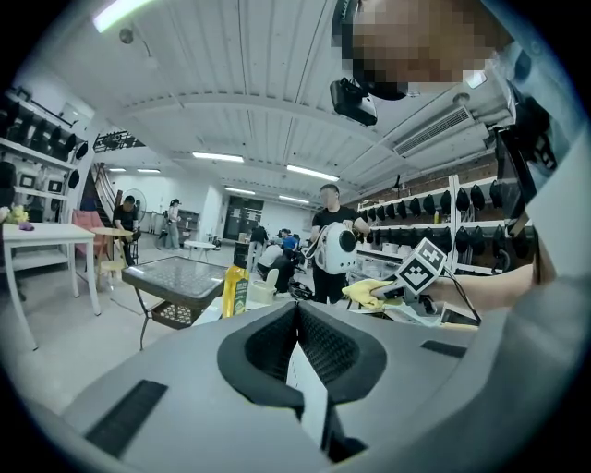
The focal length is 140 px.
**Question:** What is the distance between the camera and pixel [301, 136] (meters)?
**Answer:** 2.396 meters.

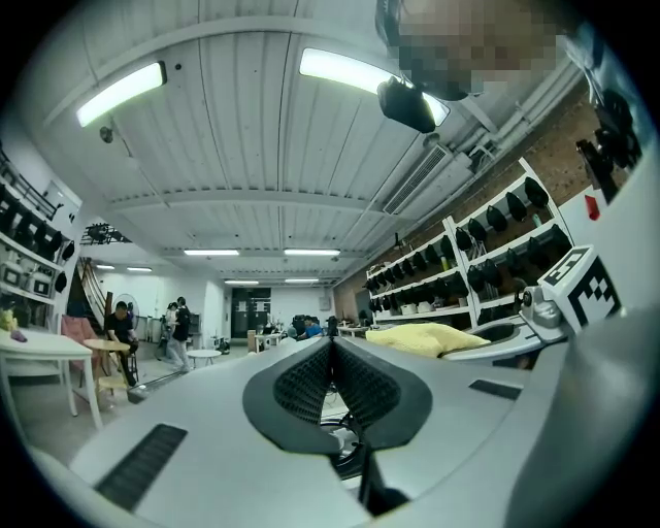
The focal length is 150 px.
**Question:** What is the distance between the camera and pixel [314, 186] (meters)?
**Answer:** 2.207 meters.

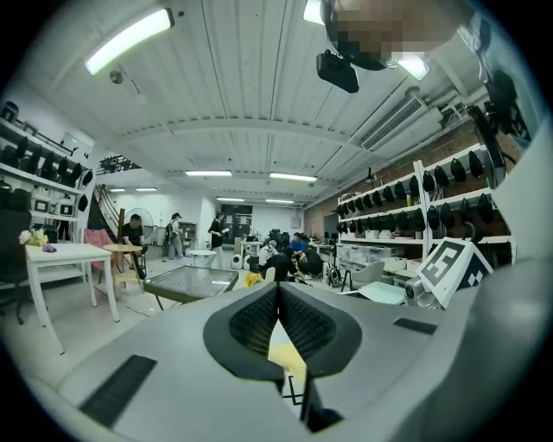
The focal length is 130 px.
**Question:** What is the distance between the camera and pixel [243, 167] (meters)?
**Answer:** 3.718 meters.

